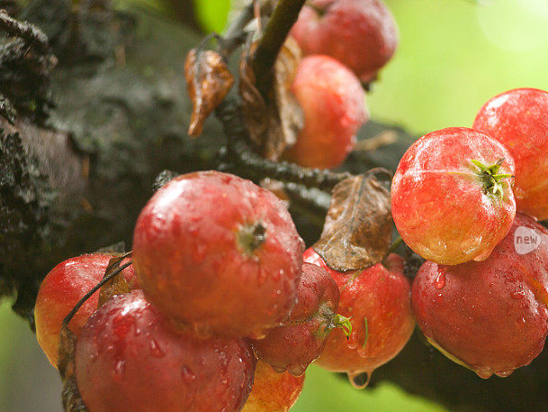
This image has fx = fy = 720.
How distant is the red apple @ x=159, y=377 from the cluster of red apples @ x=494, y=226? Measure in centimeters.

About 7.8 cm

